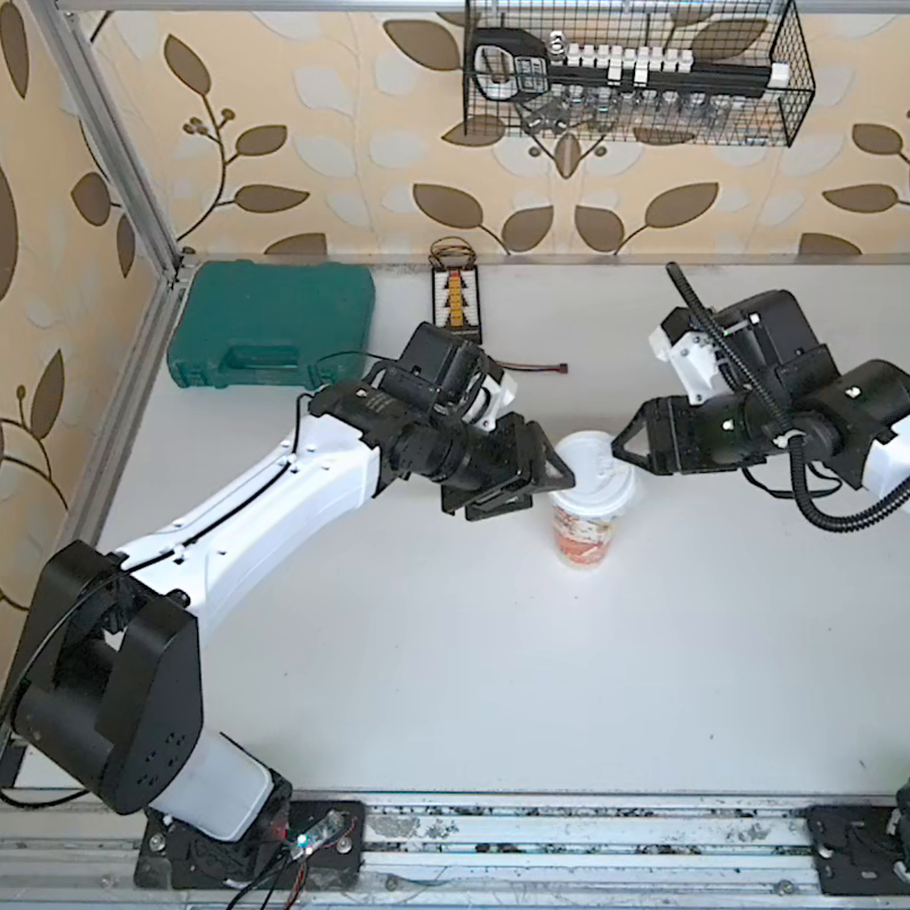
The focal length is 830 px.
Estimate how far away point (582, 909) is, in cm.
72.7
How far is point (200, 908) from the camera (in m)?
0.74
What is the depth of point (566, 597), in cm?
91.9
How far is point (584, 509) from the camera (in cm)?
80.1
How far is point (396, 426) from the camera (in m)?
0.60
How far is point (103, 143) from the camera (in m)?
1.08
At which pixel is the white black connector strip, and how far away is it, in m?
(594, 60), 0.831 m
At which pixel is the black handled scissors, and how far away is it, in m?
(520, 43), 0.818 m
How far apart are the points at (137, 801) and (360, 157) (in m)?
0.85
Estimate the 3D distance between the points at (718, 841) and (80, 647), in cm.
59.5
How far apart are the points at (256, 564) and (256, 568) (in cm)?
0.4
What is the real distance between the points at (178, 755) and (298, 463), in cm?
18.0
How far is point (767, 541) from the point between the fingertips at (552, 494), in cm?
29.1
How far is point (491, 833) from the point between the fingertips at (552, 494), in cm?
31.3
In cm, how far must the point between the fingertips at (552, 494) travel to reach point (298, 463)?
32.4
